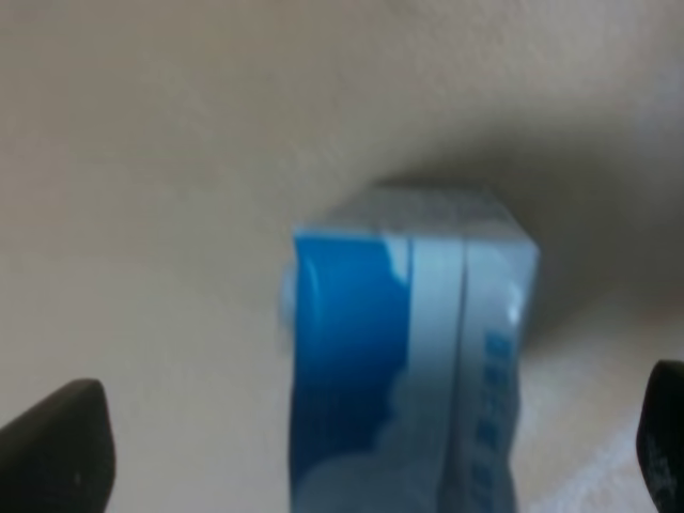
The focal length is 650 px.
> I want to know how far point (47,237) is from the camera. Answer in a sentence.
As far as I can tell, point (47,237) is 0.221 m from the camera.
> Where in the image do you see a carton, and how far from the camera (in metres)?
(406,363), 0.110 m
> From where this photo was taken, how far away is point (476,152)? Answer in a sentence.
Looking through the camera, point (476,152) is about 0.203 m away.
